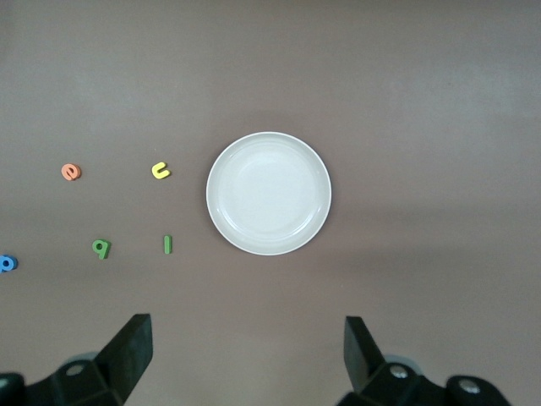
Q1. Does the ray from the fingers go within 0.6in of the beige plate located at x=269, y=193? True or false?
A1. False

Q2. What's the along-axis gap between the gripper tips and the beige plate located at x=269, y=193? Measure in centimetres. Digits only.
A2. 38.1

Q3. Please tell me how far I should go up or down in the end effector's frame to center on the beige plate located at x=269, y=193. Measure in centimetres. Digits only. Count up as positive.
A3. 3.4

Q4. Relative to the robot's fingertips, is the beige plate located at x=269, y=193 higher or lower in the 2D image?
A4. Higher

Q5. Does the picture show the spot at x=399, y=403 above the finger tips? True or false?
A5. False

